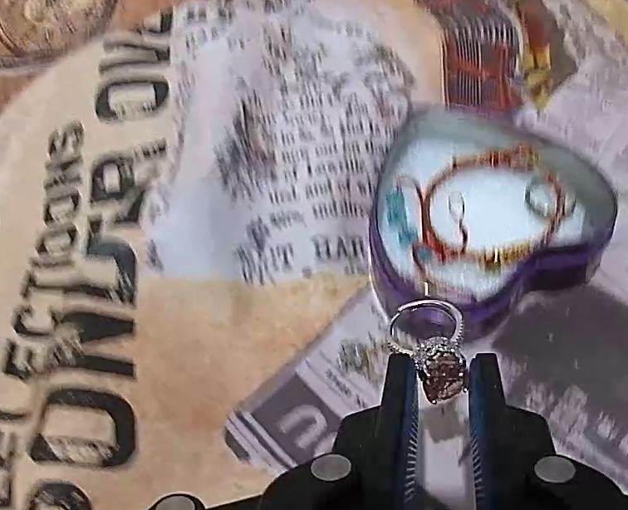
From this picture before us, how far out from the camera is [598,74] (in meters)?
0.27

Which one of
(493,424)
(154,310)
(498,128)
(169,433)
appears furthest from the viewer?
(498,128)

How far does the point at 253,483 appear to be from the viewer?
0.15 meters

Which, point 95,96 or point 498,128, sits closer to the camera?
point 498,128

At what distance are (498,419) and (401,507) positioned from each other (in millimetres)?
29

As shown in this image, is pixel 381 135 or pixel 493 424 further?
pixel 381 135

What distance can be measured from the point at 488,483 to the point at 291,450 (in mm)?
100

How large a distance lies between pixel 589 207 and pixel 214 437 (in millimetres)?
168

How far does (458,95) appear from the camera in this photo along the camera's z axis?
10.48 inches

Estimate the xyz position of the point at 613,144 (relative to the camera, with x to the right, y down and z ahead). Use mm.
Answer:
(155, -59, 229)

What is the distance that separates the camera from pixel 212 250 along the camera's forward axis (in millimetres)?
203

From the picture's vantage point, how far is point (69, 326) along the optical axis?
0.17 meters

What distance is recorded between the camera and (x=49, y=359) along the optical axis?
0.16m

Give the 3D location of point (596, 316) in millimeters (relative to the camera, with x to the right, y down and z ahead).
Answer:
(111, 26, 179)

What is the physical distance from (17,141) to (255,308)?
0.544 feet

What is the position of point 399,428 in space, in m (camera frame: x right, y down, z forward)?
(0.016, 0.035, 0.097)

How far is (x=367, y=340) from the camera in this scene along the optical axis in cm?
19.4

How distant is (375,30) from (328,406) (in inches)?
8.63

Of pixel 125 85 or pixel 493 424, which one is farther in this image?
pixel 125 85

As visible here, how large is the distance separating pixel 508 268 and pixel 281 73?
15.8cm

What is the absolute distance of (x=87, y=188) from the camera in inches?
9.05

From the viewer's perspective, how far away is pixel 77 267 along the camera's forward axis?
0.19 metres

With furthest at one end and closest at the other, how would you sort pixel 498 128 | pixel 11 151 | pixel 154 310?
pixel 11 151 > pixel 498 128 > pixel 154 310
